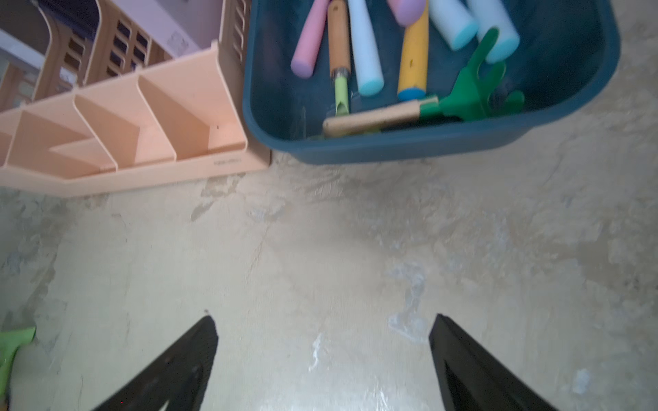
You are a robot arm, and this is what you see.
Vertical direction from the gripper axis to the pink handle located at column 302, row 64 in wrist view ... Up
side offset from the gripper to the pink handle located at column 302, row 64 ... Left: 3 centimetres
hand-cam up/down offset from the gripper axis to the peach file holder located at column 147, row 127 ... Up: 4 centimetres
sideways move to the peach file holder ... Left: 22 centimetres
